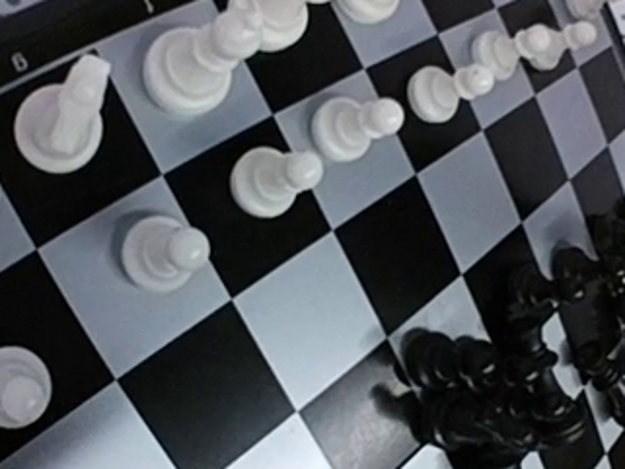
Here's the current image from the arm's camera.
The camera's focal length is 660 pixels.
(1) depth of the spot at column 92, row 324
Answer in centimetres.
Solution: Approximately 13.0 centimetres
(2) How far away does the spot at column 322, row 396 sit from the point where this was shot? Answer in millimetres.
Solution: Approximately 157 millimetres
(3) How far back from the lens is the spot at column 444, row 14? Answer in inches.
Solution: Approximately 7.4 inches
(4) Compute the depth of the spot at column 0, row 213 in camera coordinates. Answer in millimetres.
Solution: Approximately 122 millimetres
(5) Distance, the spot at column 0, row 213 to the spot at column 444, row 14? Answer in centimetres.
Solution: Approximately 13.5 centimetres
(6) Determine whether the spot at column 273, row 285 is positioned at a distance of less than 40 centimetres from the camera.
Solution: Yes
